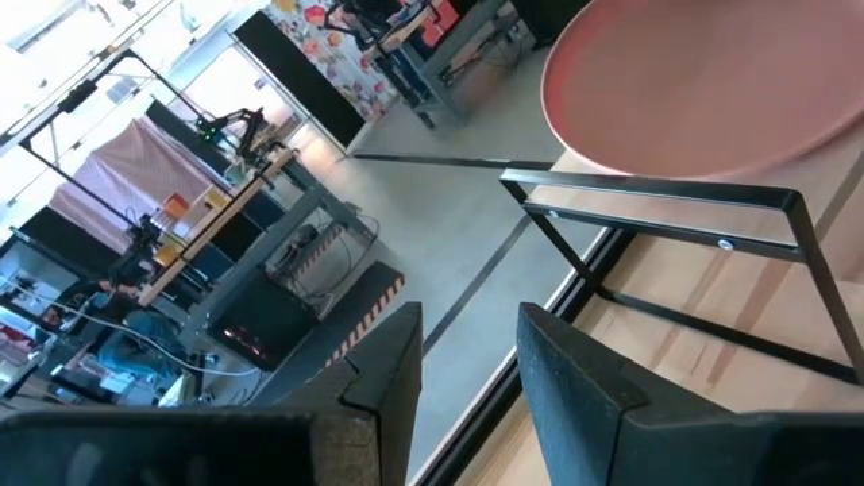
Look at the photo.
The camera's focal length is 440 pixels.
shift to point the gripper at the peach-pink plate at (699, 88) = 17 centimetres to the right / 6 centimetres up
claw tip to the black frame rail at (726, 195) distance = 16 centimetres
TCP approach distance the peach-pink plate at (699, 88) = 22 centimetres
